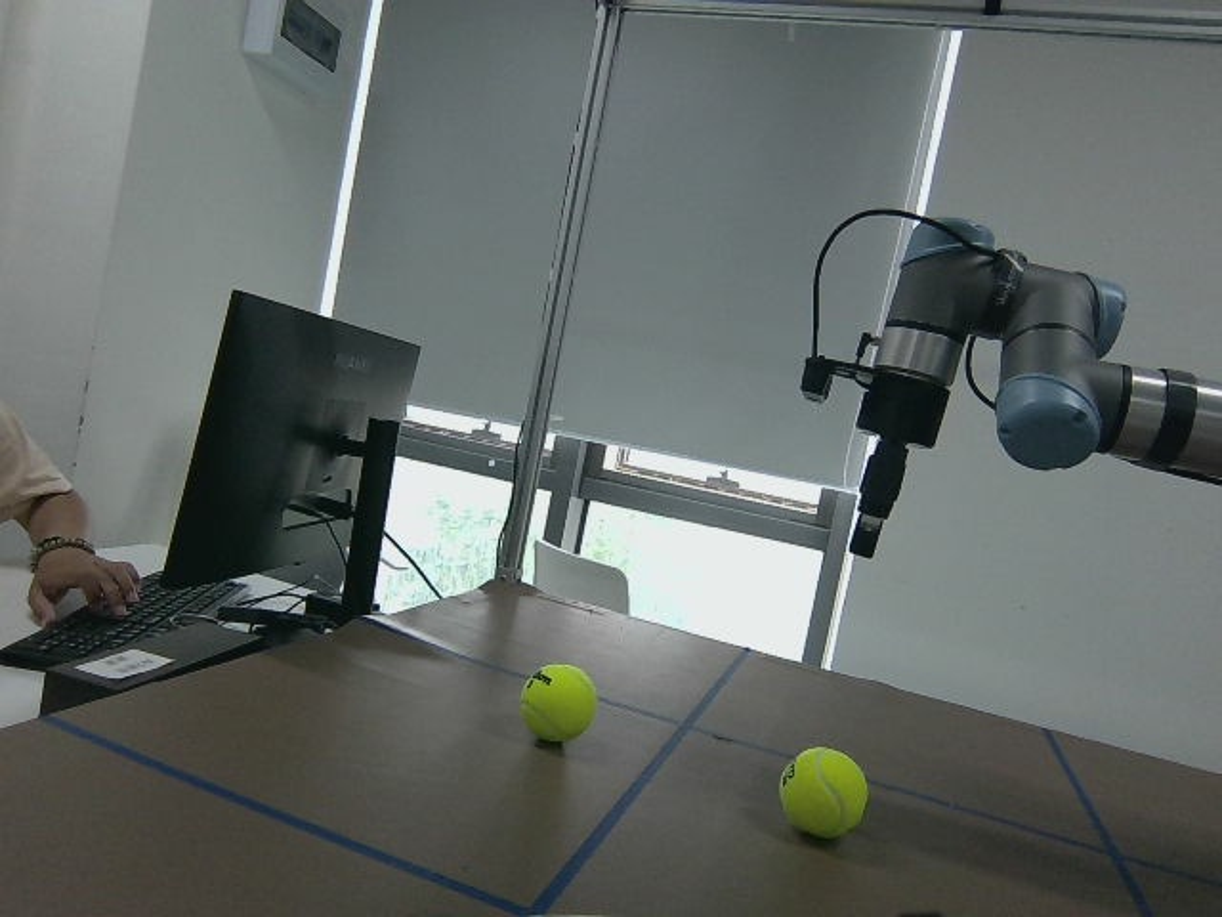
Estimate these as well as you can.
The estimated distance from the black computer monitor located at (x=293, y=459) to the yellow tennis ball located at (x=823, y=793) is 71.1 cm.
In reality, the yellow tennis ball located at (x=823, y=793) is 6.8 cm wide.
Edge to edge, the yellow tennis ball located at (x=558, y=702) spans 6.7 cm.
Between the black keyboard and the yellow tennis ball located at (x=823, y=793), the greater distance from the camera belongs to the black keyboard.
